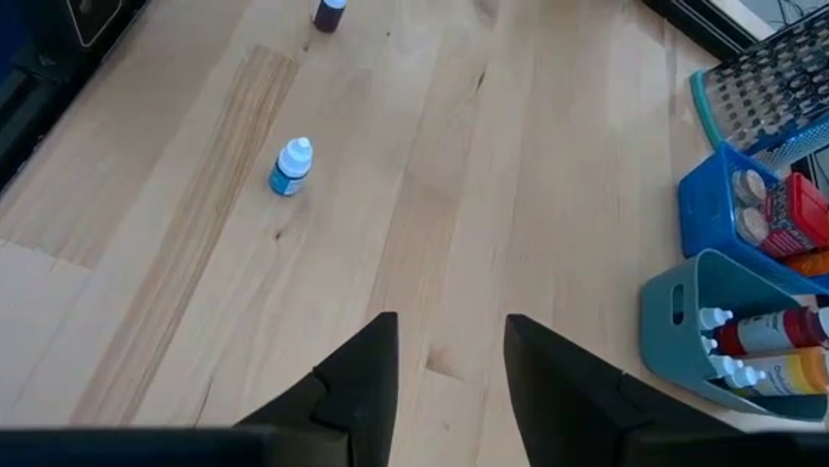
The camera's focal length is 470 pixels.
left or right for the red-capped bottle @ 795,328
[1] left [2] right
2
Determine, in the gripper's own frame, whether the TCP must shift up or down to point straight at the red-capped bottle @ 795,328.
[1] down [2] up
1
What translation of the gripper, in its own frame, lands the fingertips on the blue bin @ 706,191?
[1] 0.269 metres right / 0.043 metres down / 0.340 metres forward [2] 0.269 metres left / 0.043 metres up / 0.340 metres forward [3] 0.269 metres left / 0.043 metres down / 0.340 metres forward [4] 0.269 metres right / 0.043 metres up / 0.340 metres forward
1
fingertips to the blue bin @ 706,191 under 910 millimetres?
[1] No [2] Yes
2
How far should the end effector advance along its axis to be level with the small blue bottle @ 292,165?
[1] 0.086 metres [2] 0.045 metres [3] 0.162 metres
3
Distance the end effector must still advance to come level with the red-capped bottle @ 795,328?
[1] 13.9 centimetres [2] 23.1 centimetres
2
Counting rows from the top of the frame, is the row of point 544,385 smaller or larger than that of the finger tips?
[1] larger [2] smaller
1
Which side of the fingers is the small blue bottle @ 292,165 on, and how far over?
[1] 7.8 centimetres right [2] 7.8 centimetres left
2
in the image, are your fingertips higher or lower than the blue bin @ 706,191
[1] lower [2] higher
1
